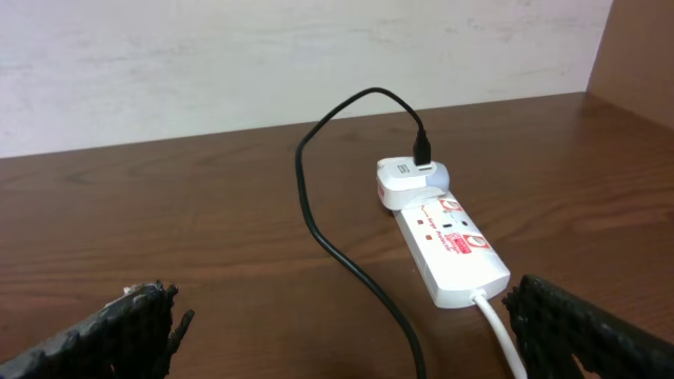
How far ahead of the fingertips is the socket at pixel (x=453, y=247), measured along the gripper's pointing direction?
~16.9 cm
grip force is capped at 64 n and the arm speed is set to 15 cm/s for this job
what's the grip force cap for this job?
64 n
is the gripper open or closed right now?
wide open
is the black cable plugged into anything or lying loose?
one end of it is plugged into the white adapter.
What about the white adapter at pixel (x=405, y=179), within 40 cm of the jaw tips?
Yes
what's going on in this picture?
an open black gripper is over a brown wood-grain table with a white power strip on it, and a white adapter on the strip has a black cable plugged into it.
